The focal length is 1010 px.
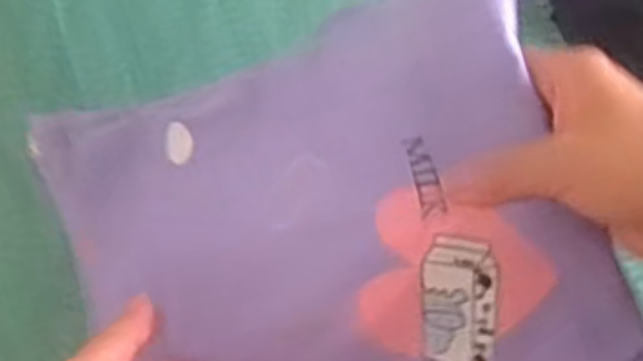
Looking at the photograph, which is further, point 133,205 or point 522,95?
point 133,205

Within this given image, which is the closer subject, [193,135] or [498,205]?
[498,205]

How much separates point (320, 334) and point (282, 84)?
0.481ft

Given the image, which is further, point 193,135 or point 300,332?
point 193,135

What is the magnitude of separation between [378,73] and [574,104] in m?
0.11

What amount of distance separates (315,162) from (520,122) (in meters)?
0.12

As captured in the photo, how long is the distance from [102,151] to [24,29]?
0.12 m

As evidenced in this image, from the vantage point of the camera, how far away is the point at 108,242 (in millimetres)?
572

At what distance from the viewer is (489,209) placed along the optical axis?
41.5 centimetres

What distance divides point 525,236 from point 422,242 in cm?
4.3

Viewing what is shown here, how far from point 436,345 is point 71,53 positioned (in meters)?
0.34

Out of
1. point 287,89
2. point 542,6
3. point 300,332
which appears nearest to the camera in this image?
point 300,332

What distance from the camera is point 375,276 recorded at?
0.44 meters

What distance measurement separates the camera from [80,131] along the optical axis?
1.960ft

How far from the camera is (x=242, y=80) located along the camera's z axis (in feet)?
1.87

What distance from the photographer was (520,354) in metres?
0.42

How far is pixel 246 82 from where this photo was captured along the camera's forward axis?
0.57 meters

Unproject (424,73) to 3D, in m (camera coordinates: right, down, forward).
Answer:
(0.045, -0.047, 0.448)

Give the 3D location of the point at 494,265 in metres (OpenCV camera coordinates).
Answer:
(0.071, 0.035, 0.417)

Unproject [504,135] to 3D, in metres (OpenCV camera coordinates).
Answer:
(0.074, -0.018, 0.415)

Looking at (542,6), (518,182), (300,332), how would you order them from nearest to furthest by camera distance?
(518,182) → (300,332) → (542,6)

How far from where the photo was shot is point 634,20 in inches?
25.54

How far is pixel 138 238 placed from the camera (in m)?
0.56
